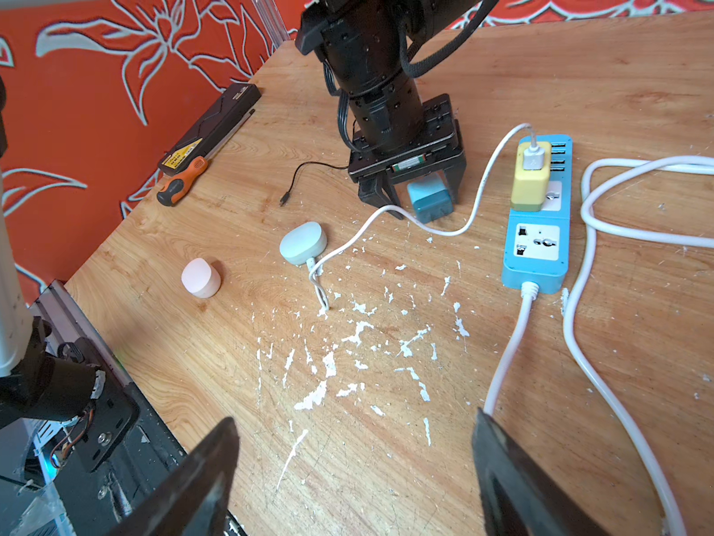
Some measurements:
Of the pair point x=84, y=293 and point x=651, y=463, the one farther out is point x=84, y=293.
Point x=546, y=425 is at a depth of 9.1 inches.
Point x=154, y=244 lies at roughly 20.4 inches from the camera.
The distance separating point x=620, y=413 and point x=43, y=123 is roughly 33.4 inches.
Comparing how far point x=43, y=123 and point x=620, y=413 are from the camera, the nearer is point x=620, y=413.
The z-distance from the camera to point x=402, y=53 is 9.3 inches.
